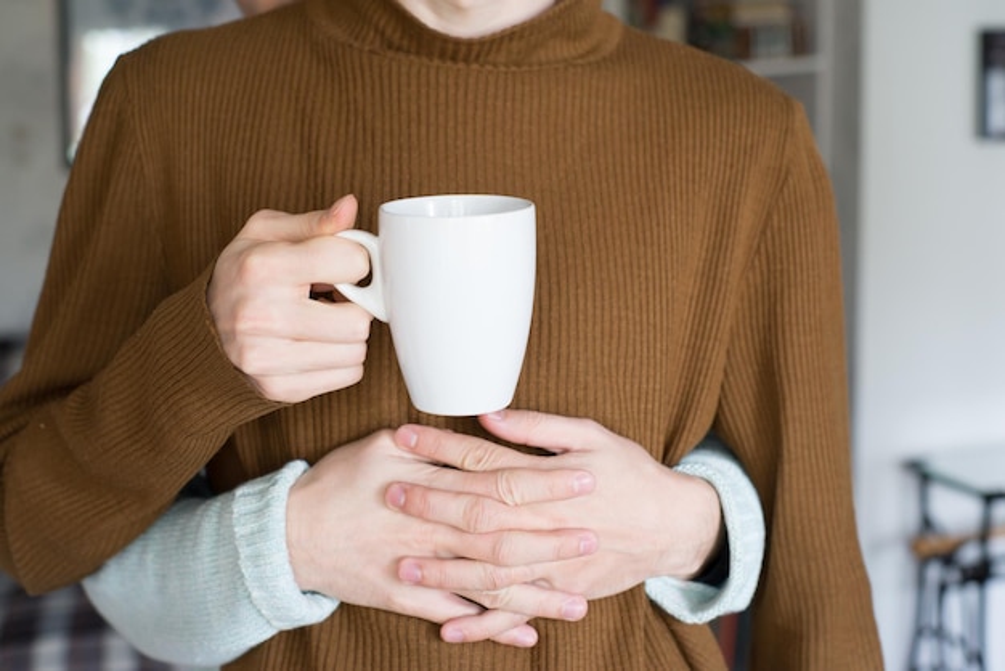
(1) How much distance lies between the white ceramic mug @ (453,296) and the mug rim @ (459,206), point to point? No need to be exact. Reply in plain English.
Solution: Around 3 inches, point to point.
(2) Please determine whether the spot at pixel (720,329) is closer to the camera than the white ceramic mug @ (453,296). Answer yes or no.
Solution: No
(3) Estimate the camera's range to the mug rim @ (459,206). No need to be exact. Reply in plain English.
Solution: Estimated at 39 inches.
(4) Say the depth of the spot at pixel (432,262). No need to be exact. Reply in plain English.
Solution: 37 inches.
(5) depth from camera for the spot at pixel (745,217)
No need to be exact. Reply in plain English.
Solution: Looks like 46 inches.
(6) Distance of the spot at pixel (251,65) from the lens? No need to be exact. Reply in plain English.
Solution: I'd estimate 46 inches.
